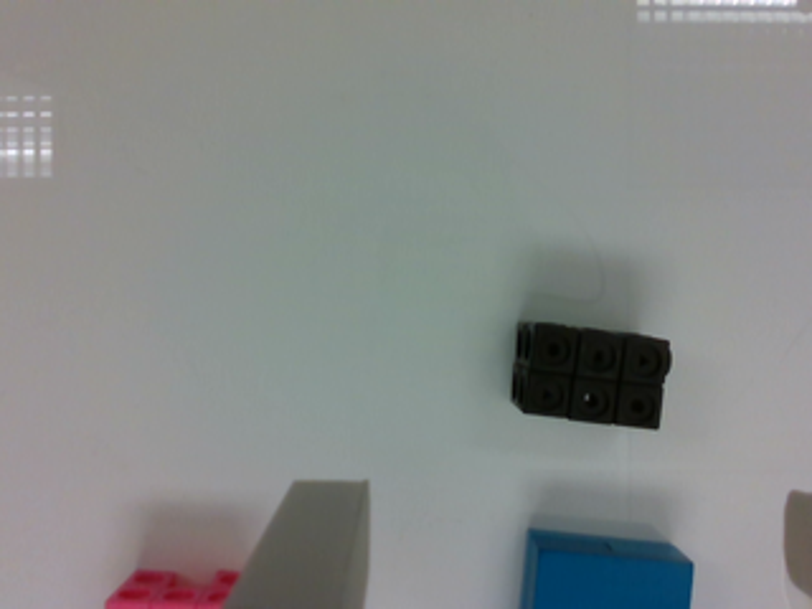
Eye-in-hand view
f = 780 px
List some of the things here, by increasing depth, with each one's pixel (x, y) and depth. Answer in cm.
1. black plastic block: [600, 356]; 33.7 cm
2. black plastic block: [554, 348]; 33.7 cm
3. black plastic block: [648, 361]; 33.8 cm
4. black plastic block: [546, 394]; 33.8 cm
5. black plastic block: [638, 404]; 33.8 cm
6. black plastic block: [592, 402]; 34.1 cm
7. blue block: [562, 569]; 34.6 cm
8. pink plastic block: [153, 579]; 36.2 cm
9. pink plastic block: [224, 579]; 36.5 cm

